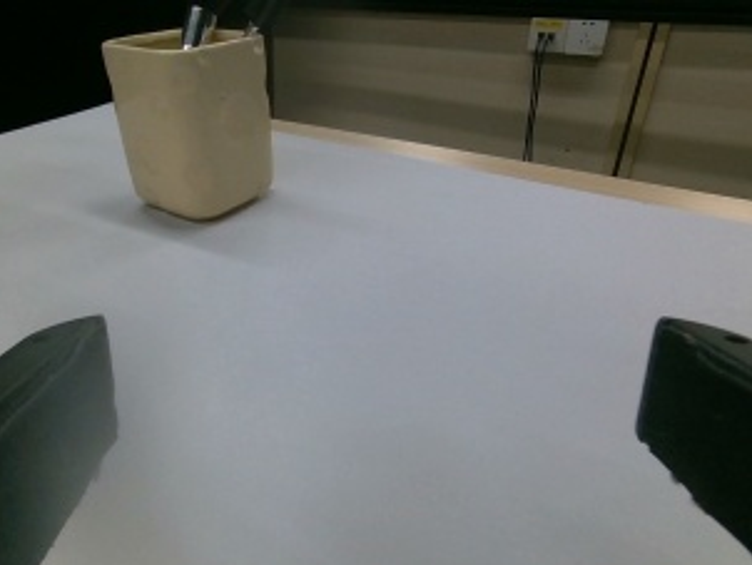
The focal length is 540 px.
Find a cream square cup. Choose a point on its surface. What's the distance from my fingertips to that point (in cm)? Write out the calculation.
Where the fingertips would meet: pixel (367, 339), depth ≈ 11.2 cm
Cream square cup: pixel (192, 110), depth ≈ 32.0 cm
Ahead = object depth − fingertip depth = 32.0 − 11.2 = 20.8 cm
Right of the fingertips ≈ -8.7 cm
Down from the fingertips ≈ -12.1 cm
Distance = √(ahead² + right² + down²) = √(20.8² + (-8.7)² + (-12.1)²) = 25.6 cm
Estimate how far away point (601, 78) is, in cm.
127.8
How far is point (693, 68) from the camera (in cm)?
118.9
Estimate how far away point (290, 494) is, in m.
0.185
